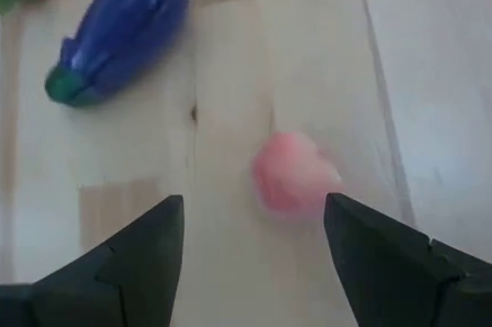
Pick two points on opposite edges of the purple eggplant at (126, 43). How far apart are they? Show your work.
True size: about 3.3 cm
Edge pixels: (84, 14), (155, 64)
Apparent size = sqrt((155 - 84)^2 + (64 - 14)^2) = 87 px
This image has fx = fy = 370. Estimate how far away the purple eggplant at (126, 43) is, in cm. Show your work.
Distance = focal length * true size / apparent size = 370 * 3.3 / 87 = 14.0 cm
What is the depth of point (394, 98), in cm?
14.1
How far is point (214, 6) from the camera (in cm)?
16.5
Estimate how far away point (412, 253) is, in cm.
6.7
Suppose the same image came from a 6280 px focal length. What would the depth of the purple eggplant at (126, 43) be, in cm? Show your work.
Distance = focal length * true size / apparent size = 6280 * 3.3 / 87 = 238.2 cm
